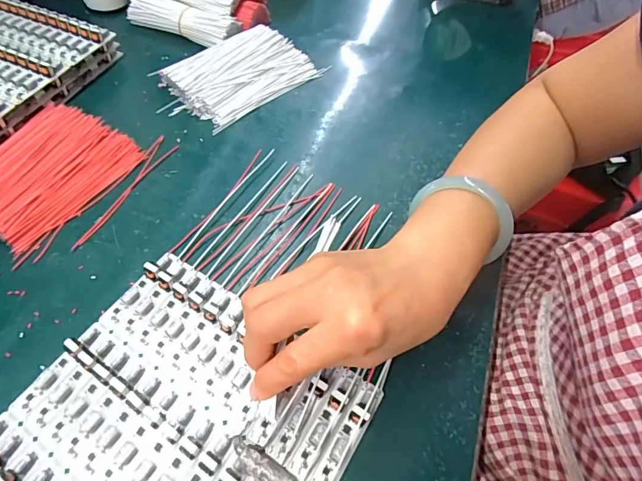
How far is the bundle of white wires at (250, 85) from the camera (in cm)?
45.1
